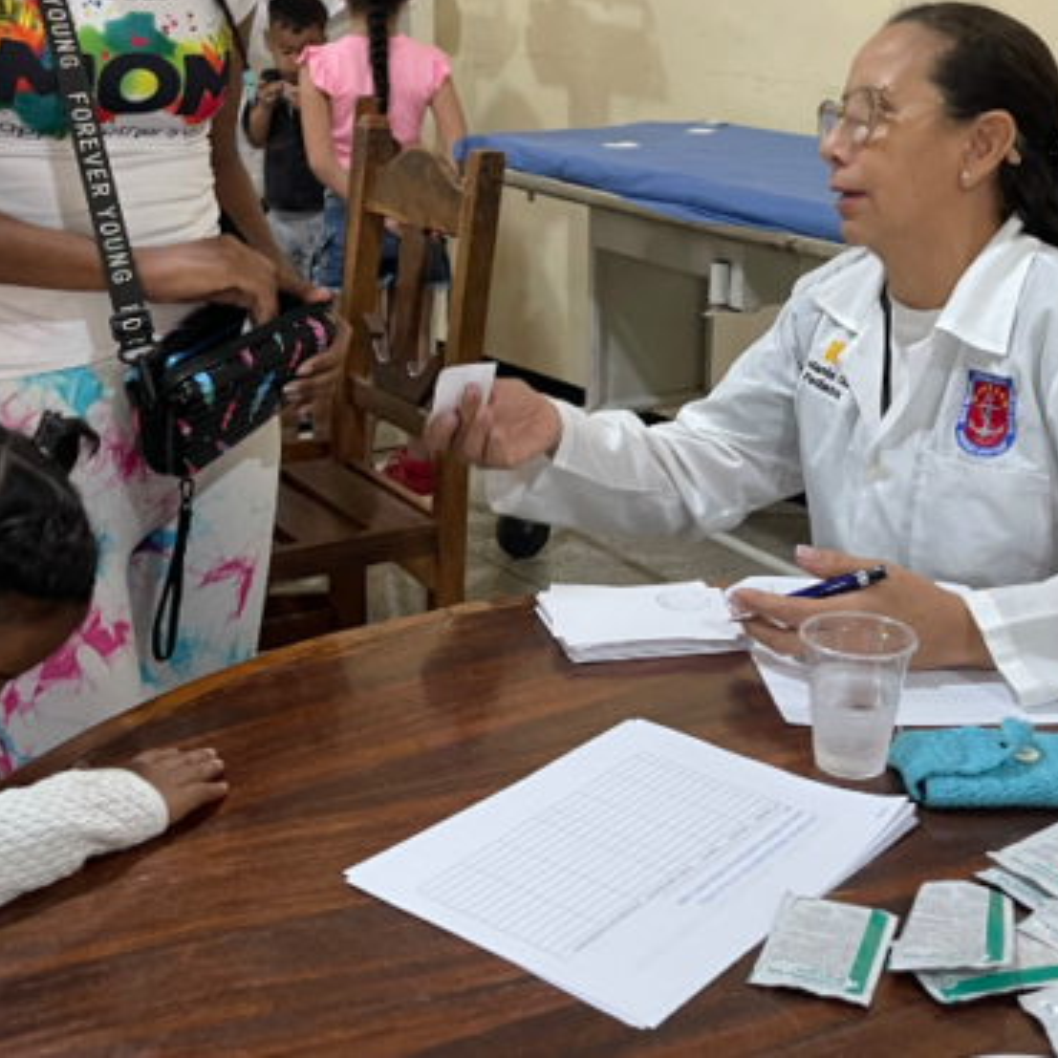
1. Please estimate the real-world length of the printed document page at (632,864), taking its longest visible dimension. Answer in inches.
It's about 11.9in long.
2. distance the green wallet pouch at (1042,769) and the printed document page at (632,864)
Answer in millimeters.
My estimate is 249mm.
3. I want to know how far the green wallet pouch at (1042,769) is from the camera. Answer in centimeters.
Maybe 124.6cm.
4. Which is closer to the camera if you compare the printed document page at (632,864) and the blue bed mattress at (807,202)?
It's the printed document page.
